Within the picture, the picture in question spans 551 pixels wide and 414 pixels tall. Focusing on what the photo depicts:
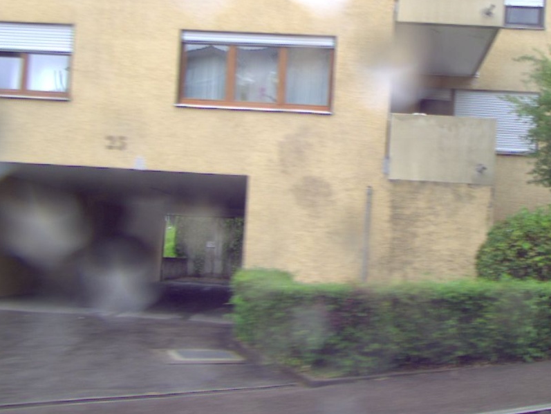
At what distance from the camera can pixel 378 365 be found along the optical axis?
7951 mm

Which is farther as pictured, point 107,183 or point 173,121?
point 107,183

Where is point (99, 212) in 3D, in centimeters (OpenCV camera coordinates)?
(-535, 18, 2150)

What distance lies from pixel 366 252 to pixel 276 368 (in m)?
4.54

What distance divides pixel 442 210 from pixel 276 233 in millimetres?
3087

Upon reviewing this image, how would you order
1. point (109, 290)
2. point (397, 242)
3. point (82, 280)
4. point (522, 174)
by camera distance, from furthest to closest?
point (82, 280), point (109, 290), point (522, 174), point (397, 242)

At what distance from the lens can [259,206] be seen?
12.7m

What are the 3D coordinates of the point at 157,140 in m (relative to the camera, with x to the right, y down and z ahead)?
(-2.18, -1.17, 13.06)

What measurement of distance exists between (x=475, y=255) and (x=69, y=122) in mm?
7849

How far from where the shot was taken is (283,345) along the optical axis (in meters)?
8.54

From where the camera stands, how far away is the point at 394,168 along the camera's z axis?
12.4 meters

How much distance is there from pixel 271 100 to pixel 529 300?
6.19 m

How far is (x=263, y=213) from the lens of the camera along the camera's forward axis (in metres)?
12.7

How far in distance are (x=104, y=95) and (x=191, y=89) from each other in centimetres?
163

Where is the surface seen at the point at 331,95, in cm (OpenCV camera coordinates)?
(105, -196, 1271)

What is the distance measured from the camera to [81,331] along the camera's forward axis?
10391 mm

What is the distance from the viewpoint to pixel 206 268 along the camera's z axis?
32.1 metres

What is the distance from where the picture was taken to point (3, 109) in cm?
1350

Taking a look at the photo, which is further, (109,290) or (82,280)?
(82,280)

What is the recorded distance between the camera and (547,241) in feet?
34.0

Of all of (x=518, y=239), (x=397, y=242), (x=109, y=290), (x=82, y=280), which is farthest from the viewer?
(x=82, y=280)

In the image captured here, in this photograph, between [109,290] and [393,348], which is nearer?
[393,348]

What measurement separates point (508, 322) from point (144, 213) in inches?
759
